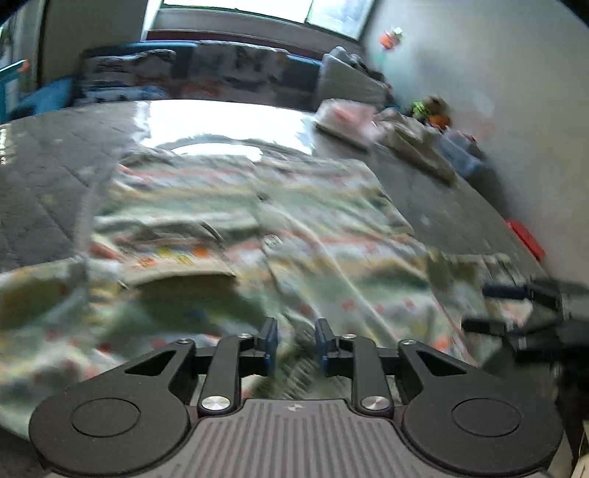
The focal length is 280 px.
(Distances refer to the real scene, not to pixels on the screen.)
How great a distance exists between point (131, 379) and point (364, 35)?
10.934ft

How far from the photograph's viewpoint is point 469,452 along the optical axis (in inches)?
1.50

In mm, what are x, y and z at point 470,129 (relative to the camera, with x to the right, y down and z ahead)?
(1224, -913, 1487)

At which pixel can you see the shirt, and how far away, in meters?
(235,228), 0.238 meters

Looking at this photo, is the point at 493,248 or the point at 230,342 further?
the point at 493,248

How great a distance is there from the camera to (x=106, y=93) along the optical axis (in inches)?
41.58

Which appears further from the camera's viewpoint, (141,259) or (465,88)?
(465,88)

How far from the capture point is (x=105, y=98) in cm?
104.9

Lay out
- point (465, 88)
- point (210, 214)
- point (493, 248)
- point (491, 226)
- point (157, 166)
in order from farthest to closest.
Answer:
1. point (465, 88)
2. point (491, 226)
3. point (493, 248)
4. point (157, 166)
5. point (210, 214)

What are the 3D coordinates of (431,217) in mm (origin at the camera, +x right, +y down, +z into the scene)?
(206, -65, 378)

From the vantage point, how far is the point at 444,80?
61.22 inches

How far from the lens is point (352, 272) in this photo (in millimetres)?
233

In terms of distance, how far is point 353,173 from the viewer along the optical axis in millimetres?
369

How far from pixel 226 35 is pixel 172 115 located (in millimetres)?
1875

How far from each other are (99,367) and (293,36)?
2817 millimetres

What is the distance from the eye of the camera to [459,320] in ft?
0.76

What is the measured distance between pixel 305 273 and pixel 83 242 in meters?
0.19

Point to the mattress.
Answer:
(44, 177)

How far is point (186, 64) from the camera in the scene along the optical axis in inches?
50.88
